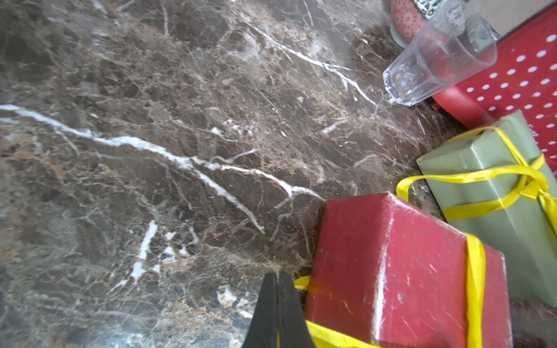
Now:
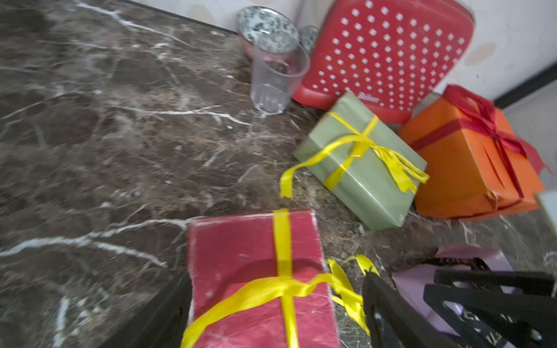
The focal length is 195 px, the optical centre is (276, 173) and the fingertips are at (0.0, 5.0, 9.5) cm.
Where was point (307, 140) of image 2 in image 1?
[461, 151]
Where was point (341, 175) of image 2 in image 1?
[492, 211]
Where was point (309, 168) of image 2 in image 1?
[430, 184]
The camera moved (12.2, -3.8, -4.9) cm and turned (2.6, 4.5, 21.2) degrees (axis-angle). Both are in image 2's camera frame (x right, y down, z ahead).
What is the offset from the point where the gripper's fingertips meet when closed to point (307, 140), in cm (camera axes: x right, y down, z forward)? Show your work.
In image 1: (461, 151)
Lens distortion: small
Without the rotation = (461, 151) rotated by (-2.6, -4.5, -21.2) degrees = (415, 103)
Disparity in x = 415 − 307 = 108 px
Pixels from centre = 415 − 276 = 139 px
Depth = (focal length × move right − pixels from centre × move ahead) / disparity = (195 × 12.2 − 139 × (-4.9)) / 108 = (2379 − (-681.1)) / 108 = 3060.1 / 108 = 28.3 cm
Right of the camera ≈ 4.5 cm
Down from the camera ≈ -4.5 cm
Offset = (right, down, depth) − fingertips = (4.5, -4.5, 28.3) − (0.0, 5.0, 9.5) = (4.5, -9.5, 18.8) cm
Between the fingers? no
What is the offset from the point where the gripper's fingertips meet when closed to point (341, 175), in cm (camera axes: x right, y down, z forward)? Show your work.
In image 1: (492, 211)
Lens distortion: small
Without the rotation = (492, 211) rotated by (-2.6, -4.5, -21.2) degrees = (462, 145)
Disparity in x = 462 − 341 = 121 px
Pixels from centre = 462 − 276 = 186 px
Depth = (focal length × move right − pixels from centre × move ahead) / disparity = (195 × 12.2 − 186 × (-4.9)) / 121 = (2379 − (-911.4)) / 121 = 3290.4 / 121 = 27.2 cm
Right of the camera ≈ 9.2 cm
Down from the camera ≈ 0.2 cm
Offset = (right, down, depth) − fingertips = (9.2, 0.2, 27.2) − (0.0, 5.0, 9.5) = (9.2, -4.8, 17.7) cm
Between the fingers? no
